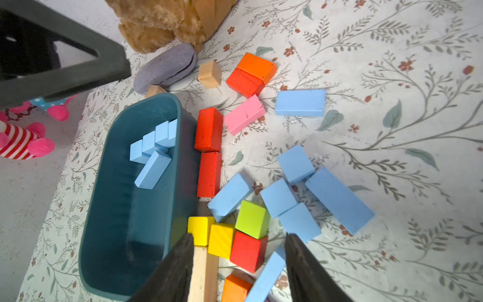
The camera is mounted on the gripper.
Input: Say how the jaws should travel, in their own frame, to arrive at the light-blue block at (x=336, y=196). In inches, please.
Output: 3.8 in to the right, 1.2 in down and 2.8 in forward
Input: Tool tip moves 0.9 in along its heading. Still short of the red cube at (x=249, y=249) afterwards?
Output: Yes
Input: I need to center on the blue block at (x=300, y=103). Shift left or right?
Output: Right
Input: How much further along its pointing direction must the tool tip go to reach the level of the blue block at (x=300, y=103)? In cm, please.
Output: 15.6 cm
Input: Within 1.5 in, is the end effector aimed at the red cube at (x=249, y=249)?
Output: No
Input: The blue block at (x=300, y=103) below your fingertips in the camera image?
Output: No
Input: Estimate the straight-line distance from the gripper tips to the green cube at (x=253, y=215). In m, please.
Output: 0.095 m
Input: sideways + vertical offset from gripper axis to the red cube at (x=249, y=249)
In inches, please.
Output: 0.3 in to the right and 3.2 in down
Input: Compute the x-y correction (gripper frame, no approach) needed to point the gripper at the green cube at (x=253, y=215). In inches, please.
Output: 0.6 in to the right and 2.3 in down
